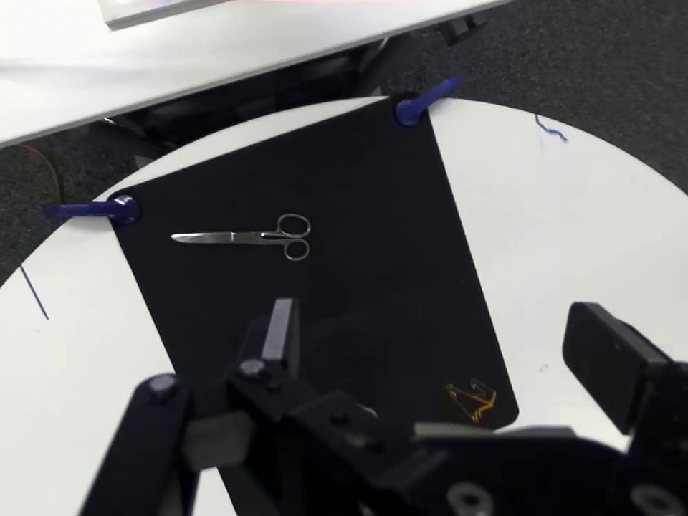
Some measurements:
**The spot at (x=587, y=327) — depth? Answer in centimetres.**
14.9 centimetres

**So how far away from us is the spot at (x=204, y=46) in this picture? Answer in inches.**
18.9 inches

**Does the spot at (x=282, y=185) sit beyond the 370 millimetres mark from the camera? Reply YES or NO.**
YES

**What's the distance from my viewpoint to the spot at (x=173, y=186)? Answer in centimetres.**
52.9 centimetres

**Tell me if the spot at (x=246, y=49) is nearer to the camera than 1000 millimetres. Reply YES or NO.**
YES

